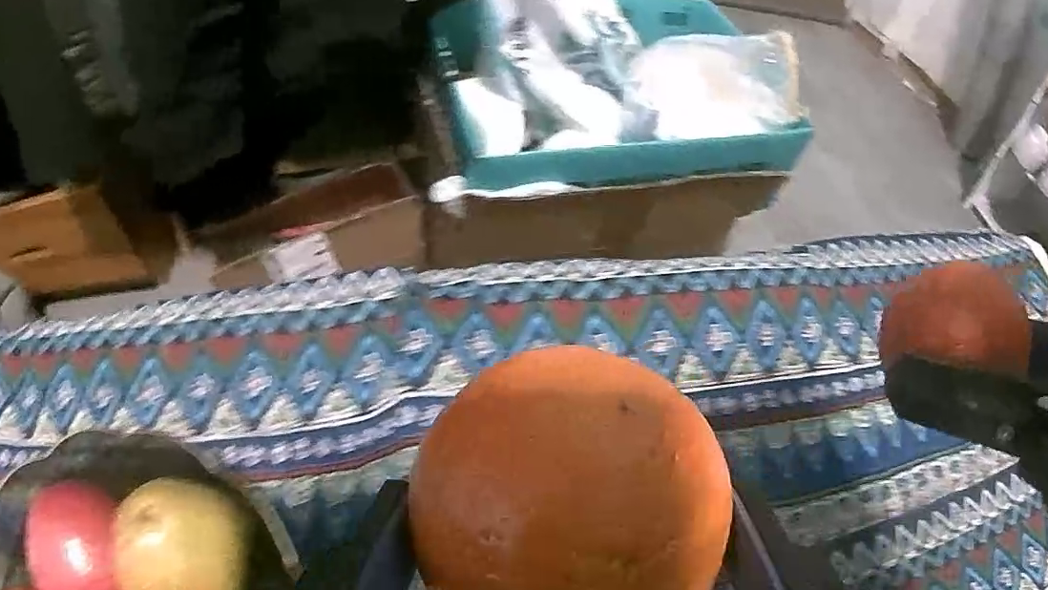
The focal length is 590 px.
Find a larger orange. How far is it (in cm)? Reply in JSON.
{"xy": [567, 485], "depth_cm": 8.7}
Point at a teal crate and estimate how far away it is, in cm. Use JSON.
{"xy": [657, 15], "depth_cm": 63.7}
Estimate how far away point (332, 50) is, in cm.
48.6
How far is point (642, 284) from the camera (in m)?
0.345
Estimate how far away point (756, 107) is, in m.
0.533
